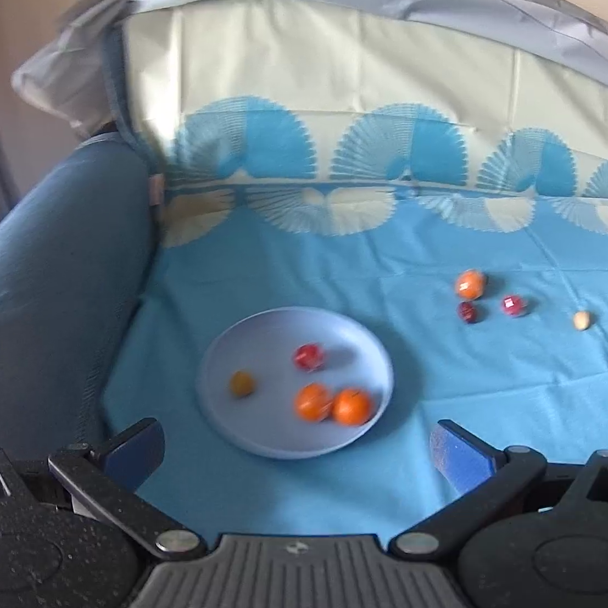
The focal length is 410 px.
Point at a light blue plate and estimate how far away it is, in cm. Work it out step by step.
Location: (257, 435)
Endpoints: (196, 383), (394, 383)
Apparent size = 394 - 196 = 198 px
Real size ~ 20.2 cm
Depth = focal length * real size / apparent size = 410 * 20.2 / 198 = 41.8 cm
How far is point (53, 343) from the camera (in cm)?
33.7
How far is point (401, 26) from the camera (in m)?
0.560
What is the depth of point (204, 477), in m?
0.353
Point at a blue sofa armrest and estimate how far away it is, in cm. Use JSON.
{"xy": [37, 298], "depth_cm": 34.0}
